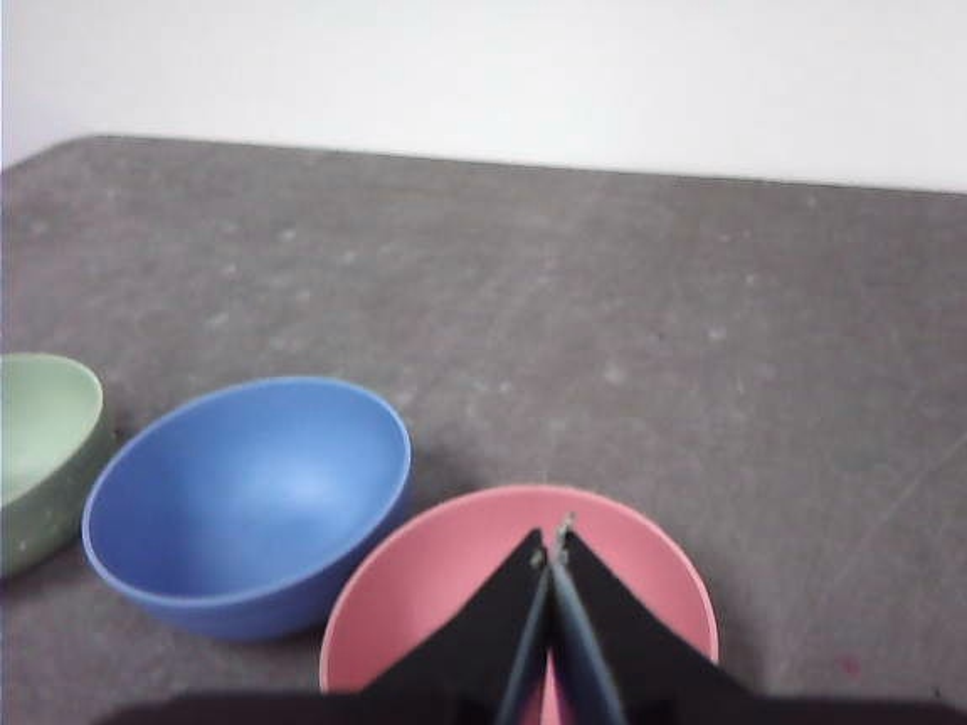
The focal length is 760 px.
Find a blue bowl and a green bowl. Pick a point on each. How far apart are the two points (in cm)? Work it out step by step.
Blue bowl: at (232, 517), depth ≈ 41.7 cm
Green bowl: at (61, 411), depth ≈ 44.8 cm
Difference in the image plane ≈ 12.8 cm
Depth difference = 44.8 − 41.7 = 3.1 cm
Straight-line distance = √(difference in the image plane² + depth difference²) = √(12.8² + 3.1²) = 13.2 cm
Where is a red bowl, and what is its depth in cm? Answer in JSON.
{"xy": [412, 584], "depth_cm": 33.6}
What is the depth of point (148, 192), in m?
0.798
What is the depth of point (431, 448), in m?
0.479
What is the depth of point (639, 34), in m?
0.711
